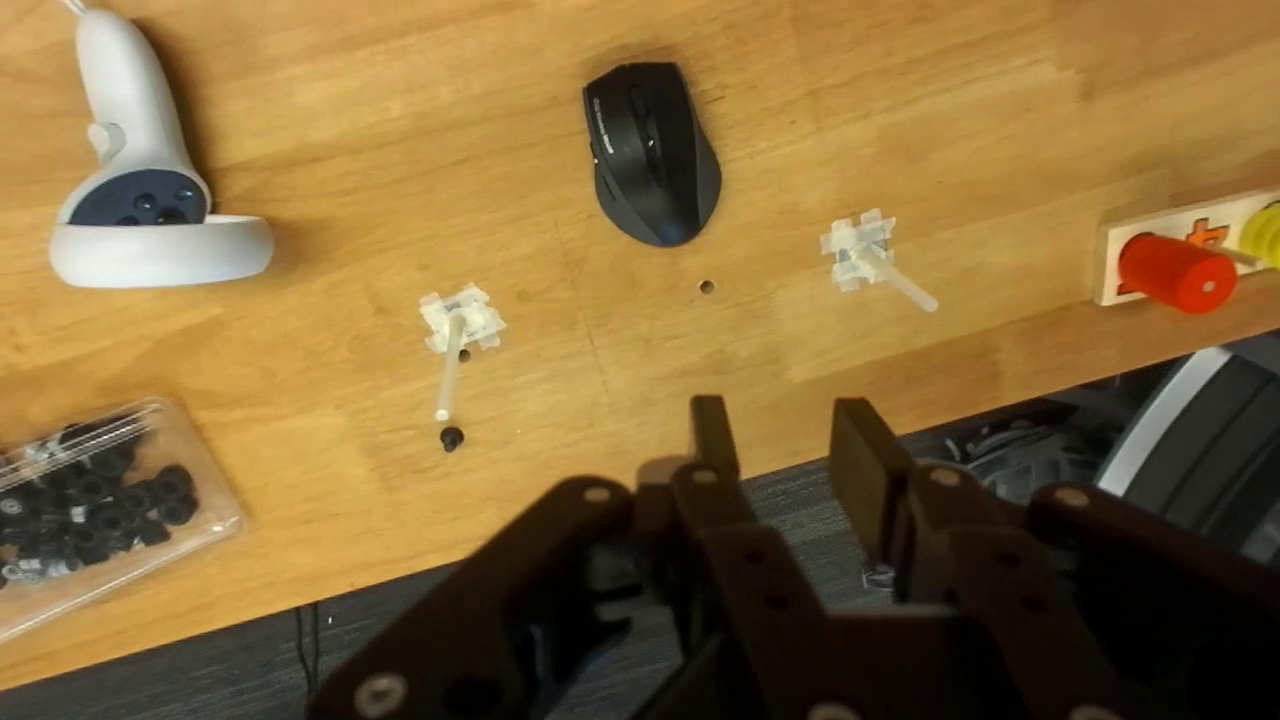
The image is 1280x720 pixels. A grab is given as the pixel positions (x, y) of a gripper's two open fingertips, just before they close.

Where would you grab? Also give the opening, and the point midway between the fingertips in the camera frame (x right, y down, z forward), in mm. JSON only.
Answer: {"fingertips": [[89, 166], [205, 310]], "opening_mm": 80, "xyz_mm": [-239, -59, 356]}

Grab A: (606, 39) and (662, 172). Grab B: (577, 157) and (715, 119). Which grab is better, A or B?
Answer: B

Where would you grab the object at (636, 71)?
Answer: [[577, 173], [713, 122]]

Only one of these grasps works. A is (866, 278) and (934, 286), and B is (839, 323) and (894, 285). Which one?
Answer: A

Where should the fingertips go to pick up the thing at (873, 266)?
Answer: [[879, 298], [920, 265]]

